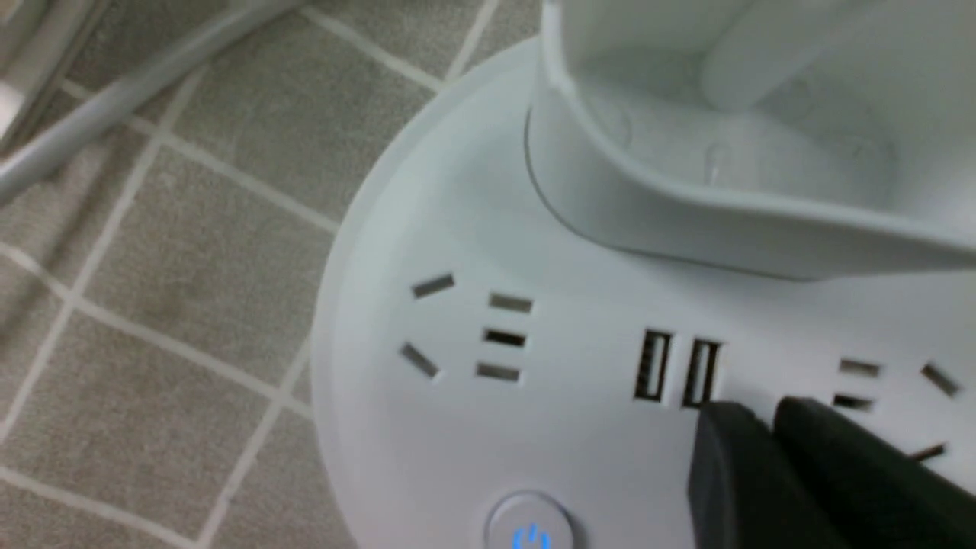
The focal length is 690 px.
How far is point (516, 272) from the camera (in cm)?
12.5
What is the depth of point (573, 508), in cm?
12.5
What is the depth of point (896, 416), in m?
0.125
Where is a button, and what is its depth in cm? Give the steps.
Location: (527, 523)
Endpoints: (489, 520), (567, 520)
Size in pixels = 567 - 489 = 78 px
Physical size: about 1.4 cm
Distance from the camera = focal length * physical size / size in pixels = 690 * 1.4 / 78 = 12.4 cm
